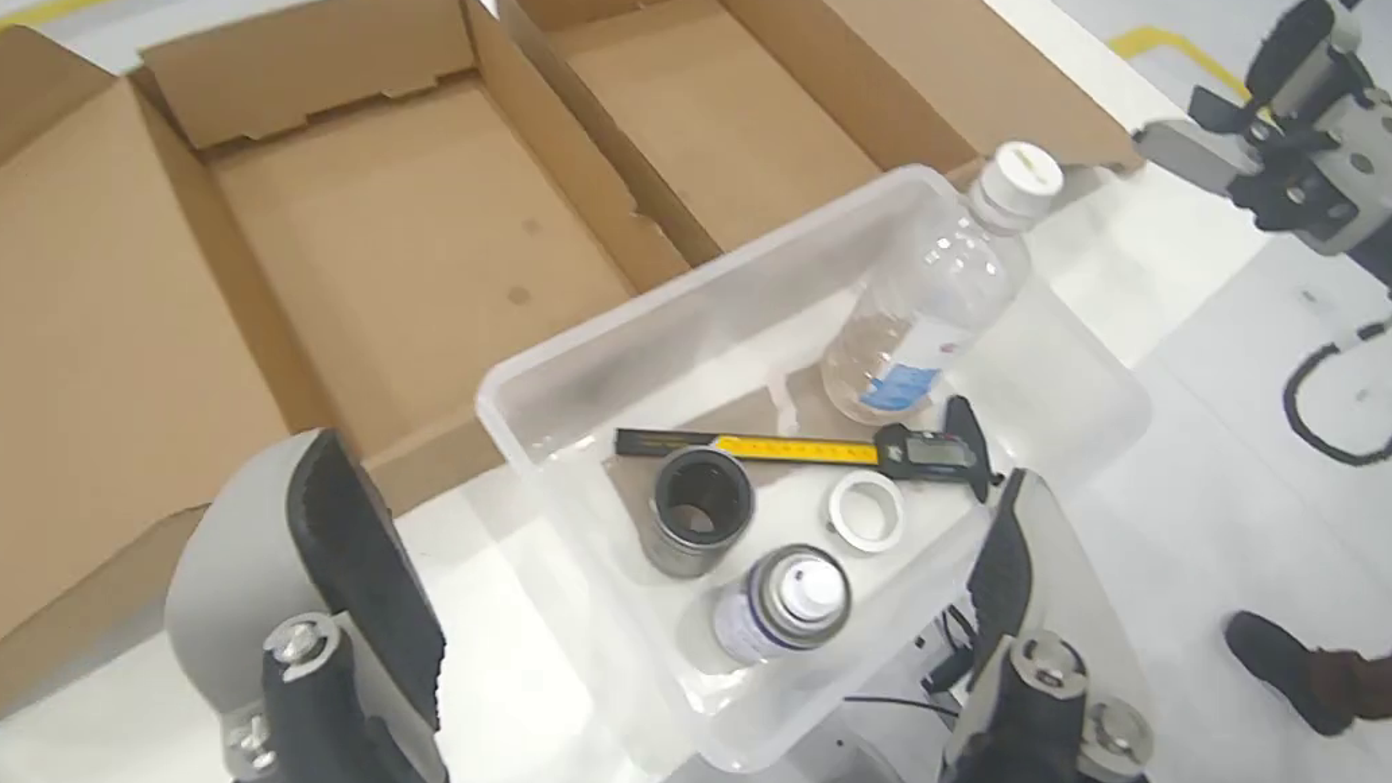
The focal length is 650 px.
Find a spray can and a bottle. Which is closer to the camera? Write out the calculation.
Spray can: pixel (786, 605), depth ≈ 25.6 cm
Bottle: pixel (925, 305), depth ≈ 30.5 cm
Depths: 25.6 < 30.5
Answer: spray can
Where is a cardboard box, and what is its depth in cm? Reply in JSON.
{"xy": [325, 210], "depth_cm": 41.8}
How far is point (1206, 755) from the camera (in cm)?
105.2
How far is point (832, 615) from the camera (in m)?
0.255
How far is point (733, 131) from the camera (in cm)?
49.9
